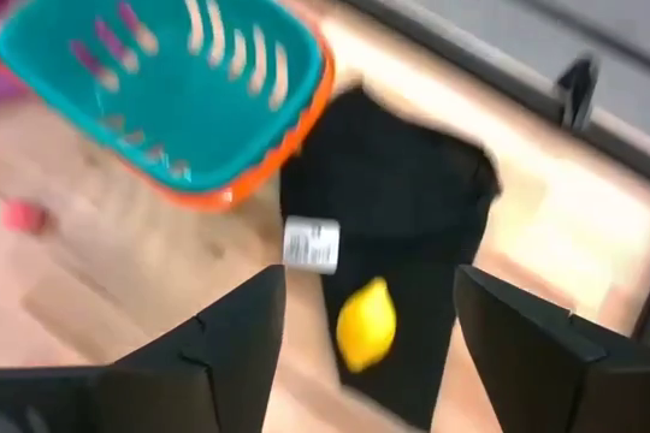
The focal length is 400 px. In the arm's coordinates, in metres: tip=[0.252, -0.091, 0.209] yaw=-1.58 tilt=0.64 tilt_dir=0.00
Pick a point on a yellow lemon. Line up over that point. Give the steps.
Yellow lemon: pixel (365, 324)
Spot straight below the gripper: (357, 311)
Error right in the image ≈ 0.006 m
Error up in the image ≈ -0.010 m
Image right, in the arm's axes = (cos(yaw), sin(yaw)) = (cos(-1.58), sin(-1.58)) = (-0.009, -1.000)
Image up, in the arm's axes = (-sin(yaw), cos(yaw)) = (1.000, -0.009)
Move = error right * image right + error up * image up = 0.006 * (-0.009, -1.000) + (-0.010) * (1.000, -0.009) = (-0.010, -0.006) m
Goal = tip + move = (0.252, -0.091) + (-0.010, -0.006) = (0.242, -0.097) m
Distance to move = sqrt((-0.010)^2 + (-0.006)^2) = 0.012 m
Already lined up (within 0.02 m)? 0.012 < 0.02, so yes
